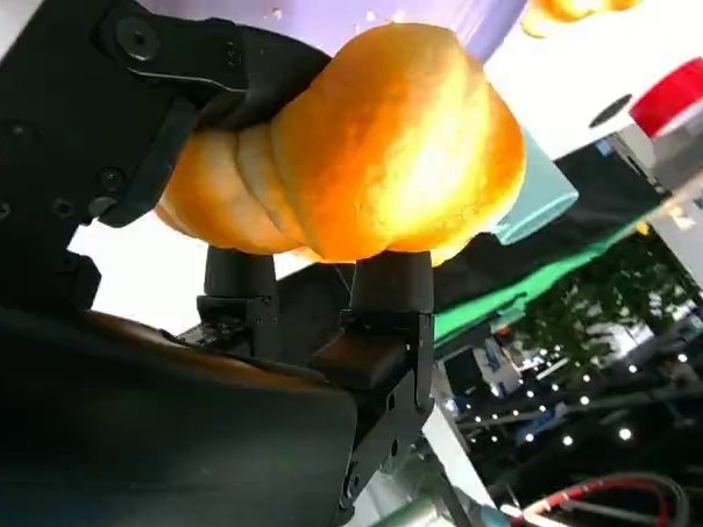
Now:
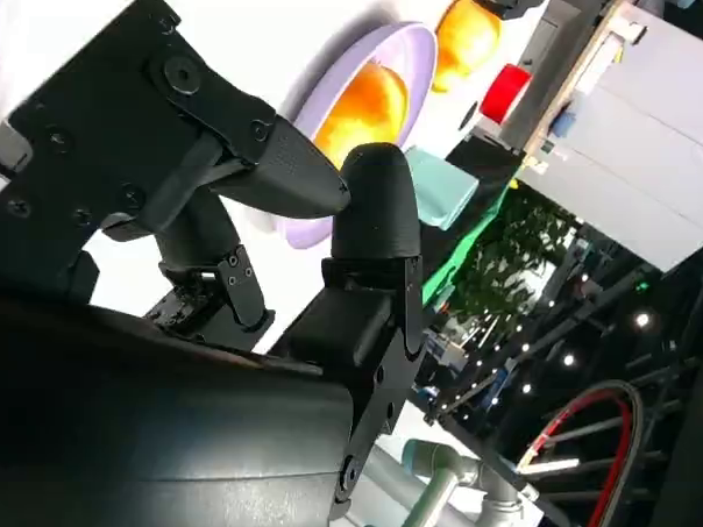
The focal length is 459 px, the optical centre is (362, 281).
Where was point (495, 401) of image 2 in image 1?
[529, 438]
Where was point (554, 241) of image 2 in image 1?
[664, 307]
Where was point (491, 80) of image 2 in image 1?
[663, 74]
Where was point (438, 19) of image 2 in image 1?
out of view
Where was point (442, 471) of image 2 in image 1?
[424, 498]
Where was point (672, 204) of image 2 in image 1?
out of view
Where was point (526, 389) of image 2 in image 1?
[567, 441]
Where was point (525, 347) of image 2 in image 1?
[584, 400]
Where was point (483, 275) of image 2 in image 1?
[569, 311]
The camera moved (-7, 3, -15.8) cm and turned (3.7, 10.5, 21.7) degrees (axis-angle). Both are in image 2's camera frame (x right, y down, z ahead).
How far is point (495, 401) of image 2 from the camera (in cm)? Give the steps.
Match in image 1: (529, 438)
Lens distortion: small
Without the rotation = (529, 438) rotated by (-3.7, -10.5, -21.7) degrees = (492, 406)
Shift in y = 406 - 401 = 5 px, too small to triangulate
Depth by eye ≈ 565.6 cm
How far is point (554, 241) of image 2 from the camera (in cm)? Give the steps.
Match in image 1: (664, 307)
Lens distortion: small
Without the rotation = (664, 307) rotated by (-3.7, -10.5, -21.7) degrees = (551, 244)
Shift in x = 551 - 554 = -3 px, too small to triangulate
Depth by eye ≈ 365.7 cm
